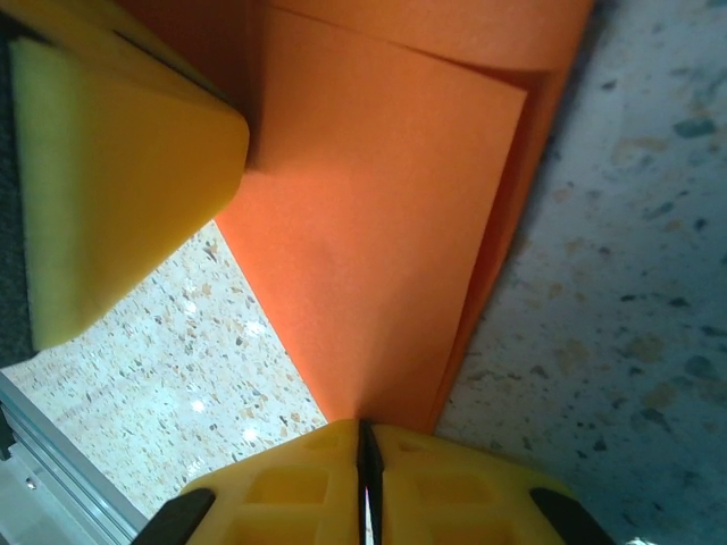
* **the spot at pixel (216, 59) camera depth:** 7.1cm
* **the sheet @ (375, 261) distance from viewpoint:** 7.0cm
* **the spot at pixel (287, 338) to the sheet @ (375, 261) dist:** 3.2cm
* **distance camera to the spot at pixel (506, 60):** 5.0cm
* **the spot at pixel (187, 372) vs the spot at pixel (395, 354) nearer camera:** the spot at pixel (395, 354)
* **the spot at pixel (187, 372) distance from the spot at pixel (290, 268):** 6.5cm
* **distance from camera to the spot at pixel (287, 338):** 9.2cm
* **depth at the spot at pixel (290, 268):** 8.2cm
